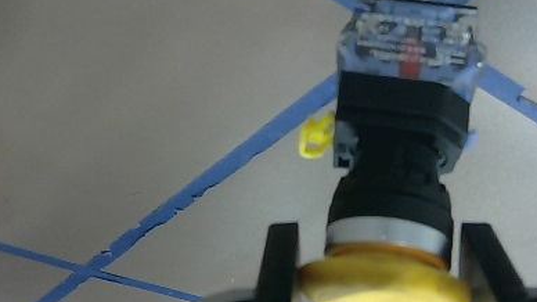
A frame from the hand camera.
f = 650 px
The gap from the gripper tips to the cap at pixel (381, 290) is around 26 millimeters.
